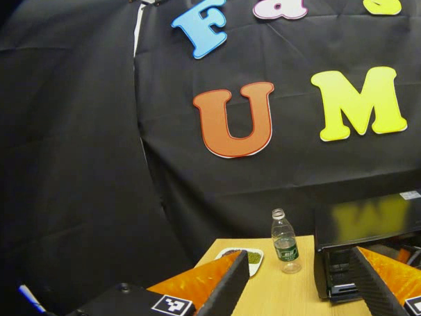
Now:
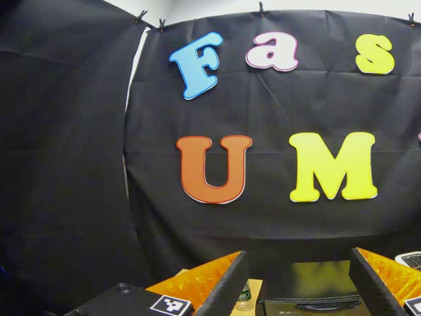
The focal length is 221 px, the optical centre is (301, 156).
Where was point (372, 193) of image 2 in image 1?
[402, 125]
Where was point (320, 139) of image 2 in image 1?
[342, 76]
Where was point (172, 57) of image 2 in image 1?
[175, 23]
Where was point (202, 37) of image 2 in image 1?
[203, 1]
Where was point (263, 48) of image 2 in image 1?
[269, 2]
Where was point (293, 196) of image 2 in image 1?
[323, 135]
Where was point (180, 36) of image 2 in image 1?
[180, 4]
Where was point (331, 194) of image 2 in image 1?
[361, 130]
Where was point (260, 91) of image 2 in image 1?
[274, 39]
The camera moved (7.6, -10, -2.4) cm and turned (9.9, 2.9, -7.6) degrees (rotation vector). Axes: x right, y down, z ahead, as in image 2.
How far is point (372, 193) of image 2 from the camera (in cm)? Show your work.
Match in image 1: (402, 125)
Lens distortion: too large to triangulate
Depth by eye ≈ 83.2 cm
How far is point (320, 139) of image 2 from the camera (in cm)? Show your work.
Match in image 1: (342, 76)
Lens distortion: too large to triangulate
Depth by eye ≈ 84.8 cm
